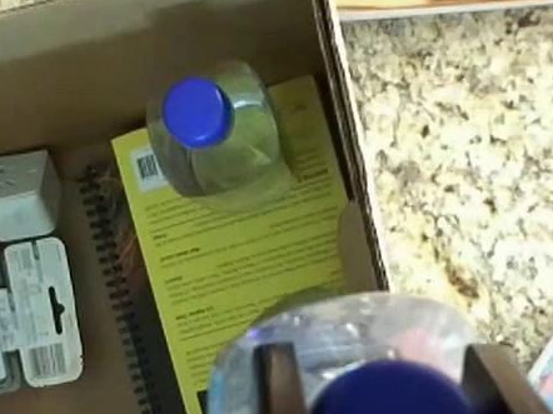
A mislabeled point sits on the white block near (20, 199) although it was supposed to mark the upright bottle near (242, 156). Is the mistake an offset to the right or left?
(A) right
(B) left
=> B
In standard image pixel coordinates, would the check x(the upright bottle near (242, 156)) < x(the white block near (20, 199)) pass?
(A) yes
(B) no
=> B
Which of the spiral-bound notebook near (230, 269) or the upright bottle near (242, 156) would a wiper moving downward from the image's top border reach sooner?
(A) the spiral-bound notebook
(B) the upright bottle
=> B
